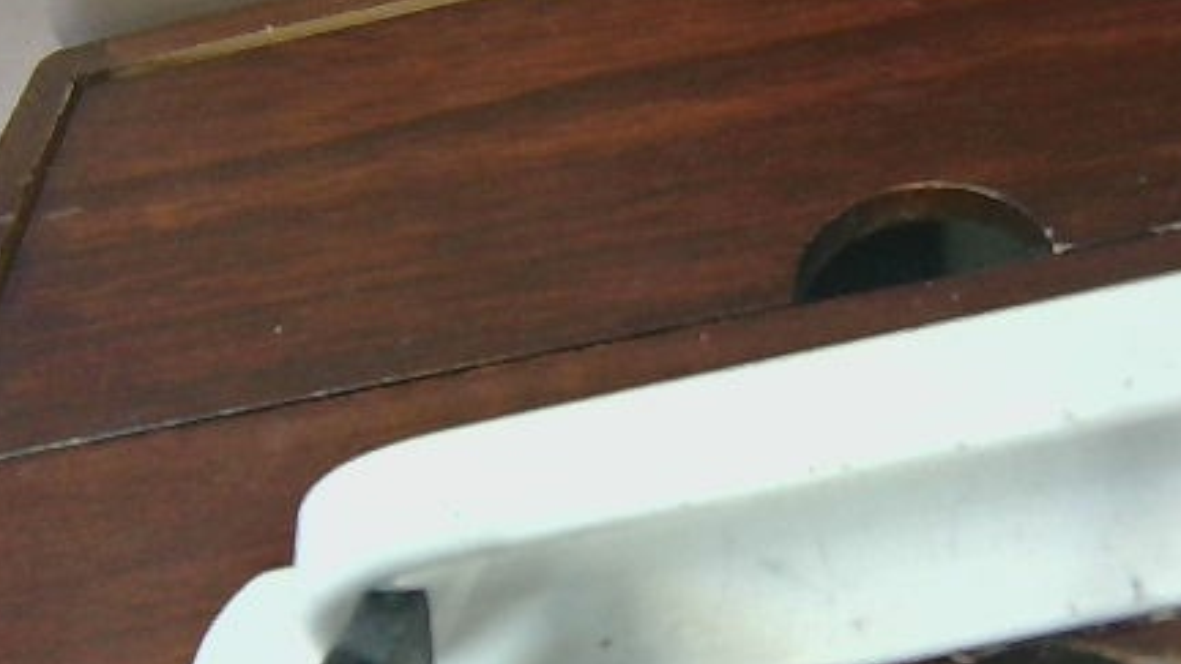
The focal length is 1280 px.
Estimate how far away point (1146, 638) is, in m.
0.143
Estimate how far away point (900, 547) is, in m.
0.142
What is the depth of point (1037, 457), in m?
0.141
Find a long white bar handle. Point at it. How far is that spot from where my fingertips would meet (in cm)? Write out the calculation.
Where the fingertips would meet: pixel (813, 588), depth ~ 15.9 cm
Long white bar handle: pixel (922, 504), depth ~ 14.1 cm
Forward = object depth - fingertip depth = 14.1 - 15.9 = -1.8 cm
Right of the fingertips ~ 1.1 cm
Down from the fingertips ~ -1.4 cm
Total distance = sqrt(forward**2 + right**2 + down**2) = sqrt((-1.8)**2 + 1.1**2 + (-1.4)**2) = 2.5 cm
